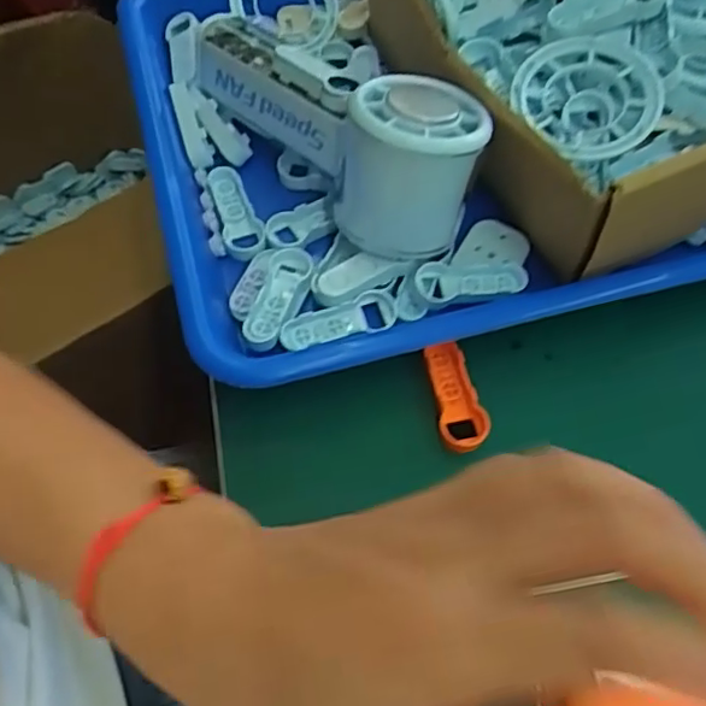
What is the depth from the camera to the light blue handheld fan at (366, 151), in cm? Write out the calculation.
Edge pixels: (198, 46), (490, 140)
Actual size across the line of sight ~ 13.7 cm
Apparent size = sqrt((490 - 198)**2 + (140 - 46)**2) = 307 px
Focal length ~ 710 px
Depth = focal length * actual size / apparent size = 710 * 13.7 / 307 = 31.7 cm
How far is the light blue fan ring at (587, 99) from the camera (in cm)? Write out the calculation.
Edge pixels: (509, 99), (664, 99)
Actual size across the line of sight ~ 6.2 cm
Apparent size = 664 - 509 = 155 px
Depth = focal length * actual size / apparent size = 710 * 6.2 / 155 = 28.4 cm
